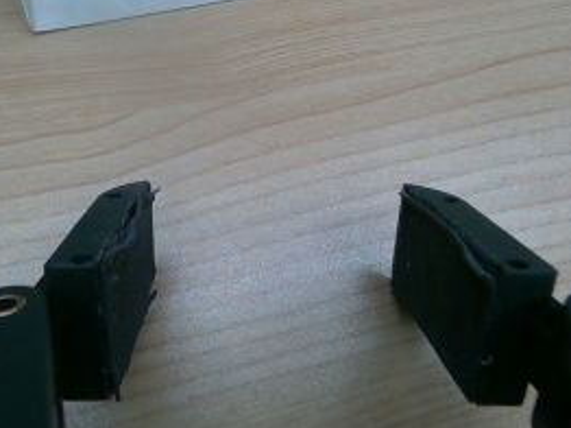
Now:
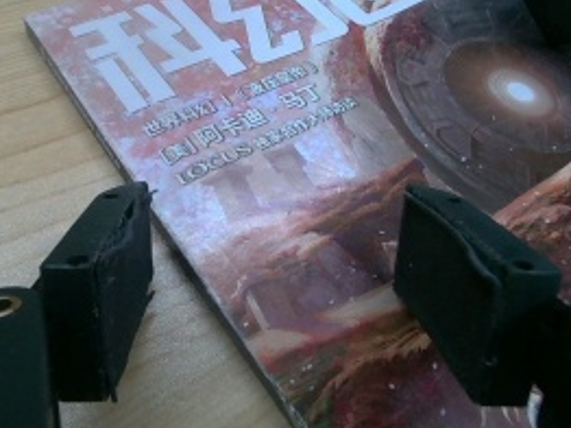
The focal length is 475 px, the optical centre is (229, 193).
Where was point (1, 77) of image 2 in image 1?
[533, 24]
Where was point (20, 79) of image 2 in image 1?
[550, 28]
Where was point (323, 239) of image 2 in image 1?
moved
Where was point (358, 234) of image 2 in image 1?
moved
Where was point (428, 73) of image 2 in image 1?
out of view
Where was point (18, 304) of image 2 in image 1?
on the gripper
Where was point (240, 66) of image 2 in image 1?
out of view
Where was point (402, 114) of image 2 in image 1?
out of view
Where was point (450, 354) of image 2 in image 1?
on the gripper
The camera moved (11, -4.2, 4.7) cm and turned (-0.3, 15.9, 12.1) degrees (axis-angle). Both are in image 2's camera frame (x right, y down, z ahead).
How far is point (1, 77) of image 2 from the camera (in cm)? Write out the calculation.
In image 1: (533, 24)
Lens distortion: small
Without the rotation = (533, 24) rotated by (0.3, -15.9, -12.1) degrees = (337, 0)
Disparity in x = 337 - 1 = 336 px
Pixels from centre = 337 - 229 = 108 px
Depth = (focal length * move right - pixels from centre * move ahead) / disparity = (475 * 11 - 108 * 4.7) / 336 = (5225 - 507.6) / 336 = 4717.4 / 336 = 14.0 cm
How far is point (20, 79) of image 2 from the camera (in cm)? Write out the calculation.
In image 1: (550, 28)
Lens distortion: small
Without the rotation = (550, 28) rotated by (0.3, -15.9, -12.1) degrees = (351, 2)
Disparity in x = 351 - 20 = 331 px
Pixels from centre = 351 - 229 = 122 px
Depth = (focal length * move right - pixels from centre * move ahead) / disparity = (475 * 11 - 122 * 4.7) / 331 = (5225 - 573.4) / 331 = 4651.6 / 331 = 14.1 cm
